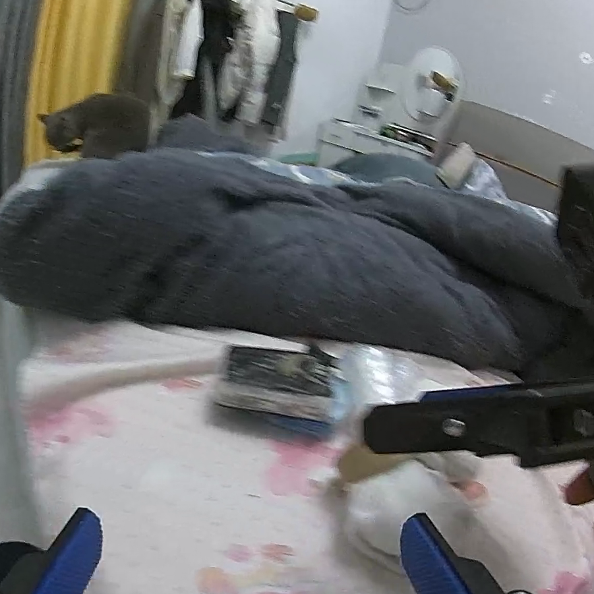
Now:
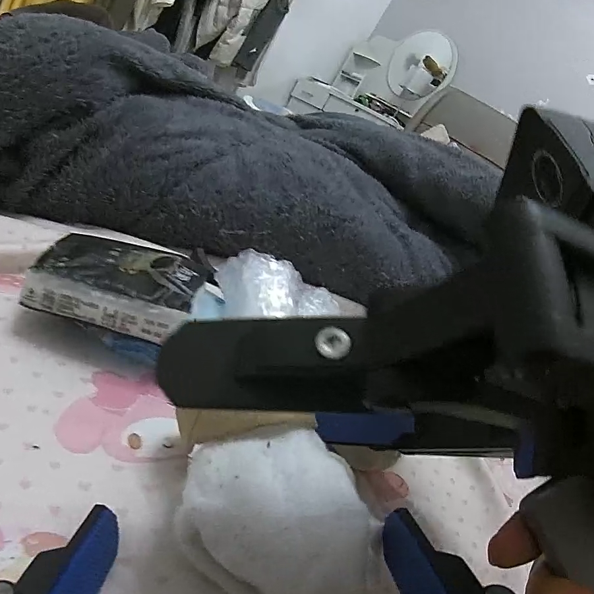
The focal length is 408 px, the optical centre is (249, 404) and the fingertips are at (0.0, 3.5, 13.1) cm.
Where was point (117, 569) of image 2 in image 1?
[321, 559]
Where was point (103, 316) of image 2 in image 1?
[277, 407]
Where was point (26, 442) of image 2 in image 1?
[245, 493]
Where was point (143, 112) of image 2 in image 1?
[246, 232]
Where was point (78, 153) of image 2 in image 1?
[205, 274]
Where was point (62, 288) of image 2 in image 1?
[246, 391]
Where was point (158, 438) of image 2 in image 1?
[327, 480]
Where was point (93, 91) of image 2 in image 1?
[206, 222]
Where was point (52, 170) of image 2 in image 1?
[186, 289]
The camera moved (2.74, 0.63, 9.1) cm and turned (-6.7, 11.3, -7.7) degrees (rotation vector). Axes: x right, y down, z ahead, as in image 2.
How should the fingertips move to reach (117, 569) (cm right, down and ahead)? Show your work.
Match in image 1: (321, 559)
Lens distortion: too large to triangulate
Estimated depth ≈ 11.1 cm
Right of the camera ≈ -4.0 cm
Down from the camera ≈ 5.0 cm
Offset = (right, down, depth) − fingertips = (-4.0, 5.0, 11.1) − (0.0, 3.5, 13.1) = (-4.0, 1.5, -2.0) cm
Between the fingers? maybe
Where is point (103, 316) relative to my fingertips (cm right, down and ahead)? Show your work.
Match in image 1: (277, 407)
Lens distortion: too large to triangulate
Estimated depth ≈ 14.7 cm
Right of the camera ≈ -5.6 cm
Down from the camera ≈ -3.4 cm
Offset = (right, down, depth) − fingertips = (-5.6, -3.4, 14.7) − (0.0, 3.5, 13.1) = (-5.6, -6.9, 1.6) cm
Between the fingers? no
